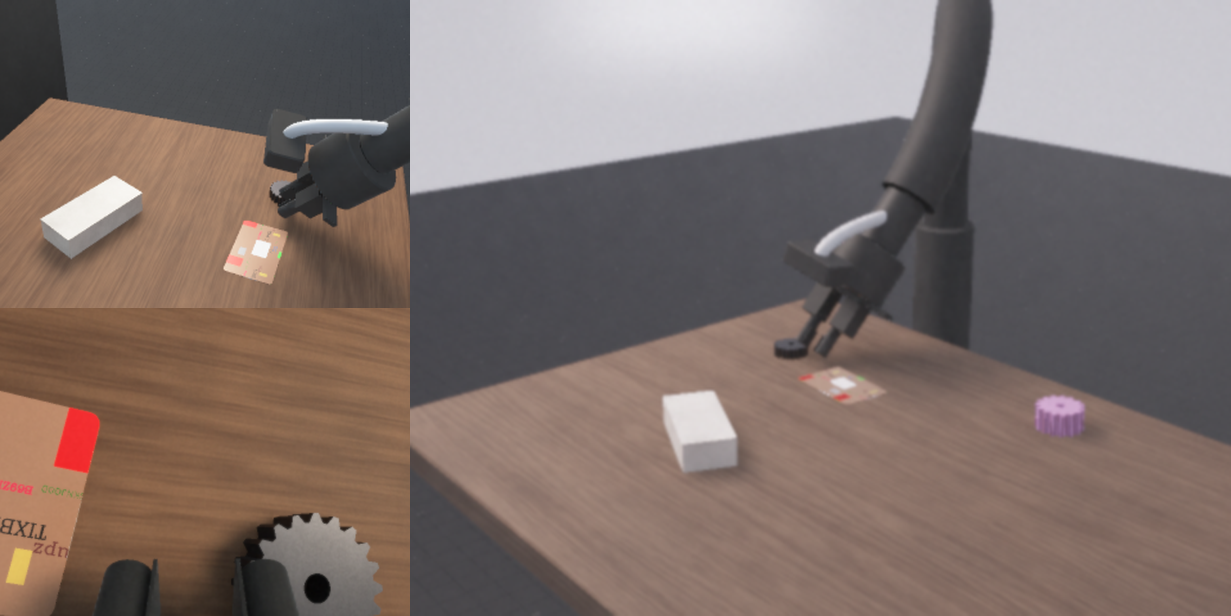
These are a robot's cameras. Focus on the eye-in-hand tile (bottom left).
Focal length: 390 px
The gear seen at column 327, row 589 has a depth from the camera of 102 mm.
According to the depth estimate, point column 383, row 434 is 127 mm from the camera.
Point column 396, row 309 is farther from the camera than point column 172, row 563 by 32 mm.
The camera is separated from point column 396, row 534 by 122 mm.
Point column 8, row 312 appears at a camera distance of 106 mm.
